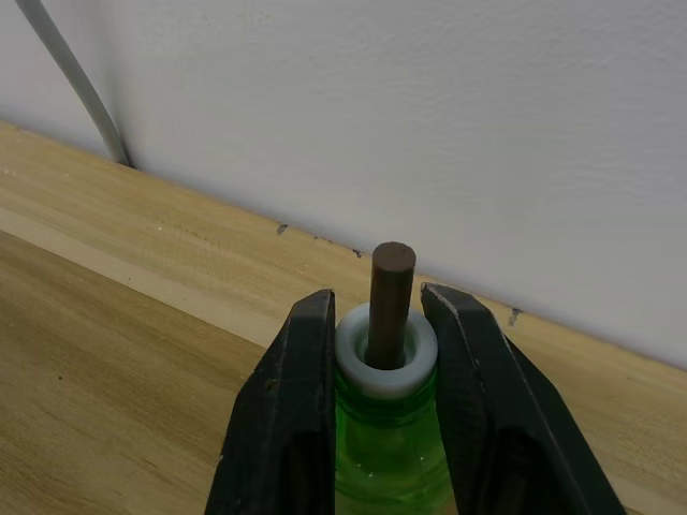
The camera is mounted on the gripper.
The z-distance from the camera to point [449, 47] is 5.8in.
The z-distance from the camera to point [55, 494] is 4.8in.
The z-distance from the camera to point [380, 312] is 3.1in.
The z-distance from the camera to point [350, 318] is 3.5in.
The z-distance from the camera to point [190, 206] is 9.1in.
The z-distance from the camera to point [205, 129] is 8.6in.
